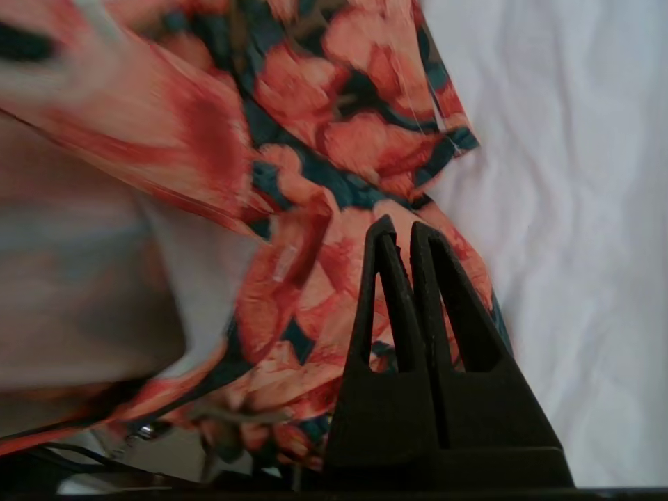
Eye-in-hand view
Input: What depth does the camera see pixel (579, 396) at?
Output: 0.333 m.
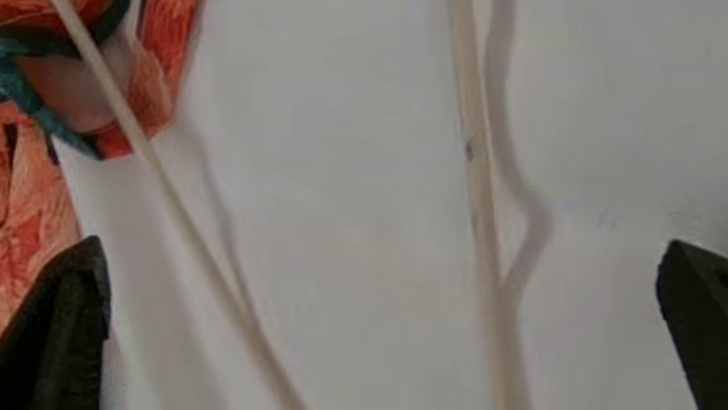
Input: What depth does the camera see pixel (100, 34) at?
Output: 0.207 m.
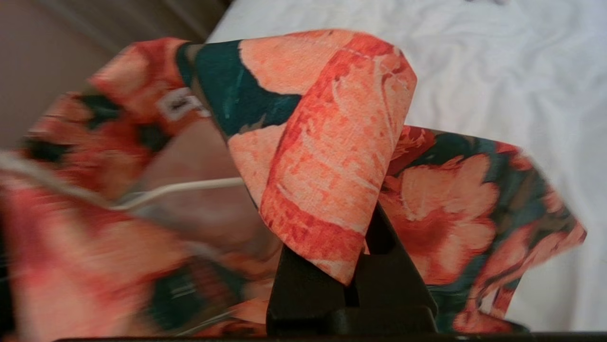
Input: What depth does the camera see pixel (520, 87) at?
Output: 0.388 m.
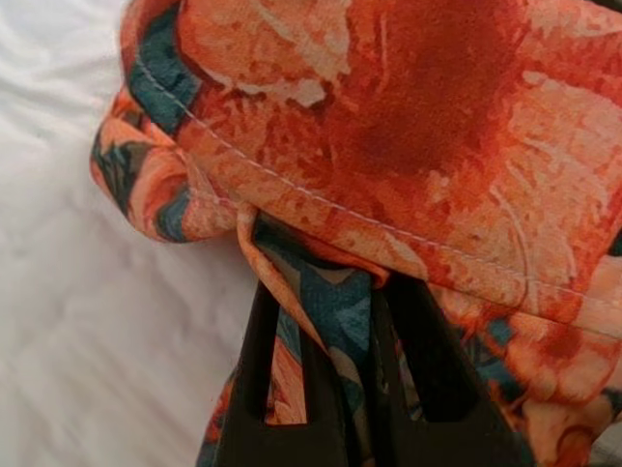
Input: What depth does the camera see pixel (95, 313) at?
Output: 0.448 m.
